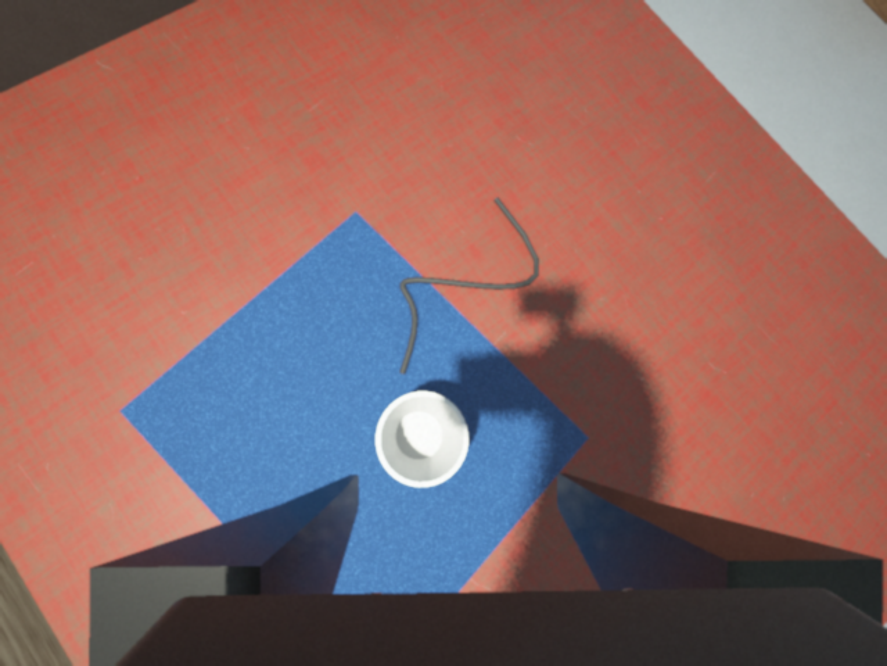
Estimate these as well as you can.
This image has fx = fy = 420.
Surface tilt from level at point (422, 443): 0 degrees
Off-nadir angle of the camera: 13 degrees
